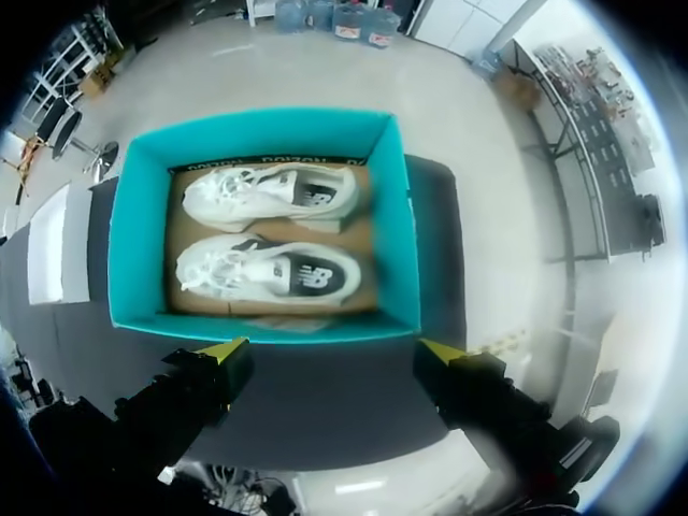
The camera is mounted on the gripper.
The photo places the point at (341, 316) at a depth of 14.2 inches.
The camera sees the point at (454, 111) at a depth of 54.2 inches.
Seen from the camera, the point at (463, 104) lies at a depth of 55.3 inches.
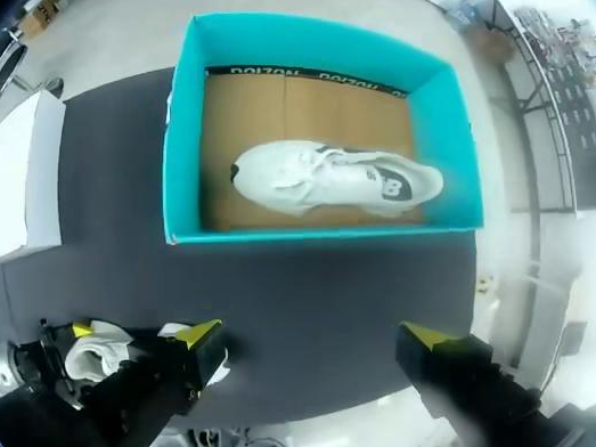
The photo places the point at (153, 274) at a depth of 12.9 inches.
The camera sees the point at (161, 188) at a depth of 13.1 inches.
Seen from the camera, the point at (272, 34) lies at a depth of 10.2 inches.
